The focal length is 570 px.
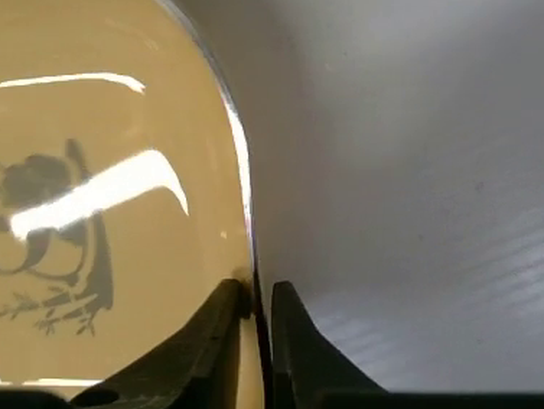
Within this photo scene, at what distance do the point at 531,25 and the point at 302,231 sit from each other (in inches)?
2.82

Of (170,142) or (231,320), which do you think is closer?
(231,320)

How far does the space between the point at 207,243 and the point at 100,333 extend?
1.74 inches

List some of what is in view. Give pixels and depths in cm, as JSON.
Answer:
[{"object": "yellow dish", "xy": [23, 168], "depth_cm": 15.5}]

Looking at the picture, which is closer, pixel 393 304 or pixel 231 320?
pixel 231 320

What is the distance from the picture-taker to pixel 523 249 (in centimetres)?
13.9

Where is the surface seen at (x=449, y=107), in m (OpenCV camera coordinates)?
(0.042, -0.023, 0.133)

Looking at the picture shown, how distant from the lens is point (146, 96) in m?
0.145

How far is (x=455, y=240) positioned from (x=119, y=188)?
0.089m

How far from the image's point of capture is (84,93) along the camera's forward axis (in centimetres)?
14.7

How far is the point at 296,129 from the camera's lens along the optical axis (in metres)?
0.140

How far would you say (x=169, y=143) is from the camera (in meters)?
0.147

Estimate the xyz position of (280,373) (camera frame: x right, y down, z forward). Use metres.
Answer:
(0.001, 0.026, 0.085)

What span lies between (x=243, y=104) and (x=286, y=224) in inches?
1.27

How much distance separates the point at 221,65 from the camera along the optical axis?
138 mm

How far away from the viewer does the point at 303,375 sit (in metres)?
0.083

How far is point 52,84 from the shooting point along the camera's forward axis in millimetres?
148

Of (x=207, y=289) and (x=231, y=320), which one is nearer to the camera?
(x=231, y=320)
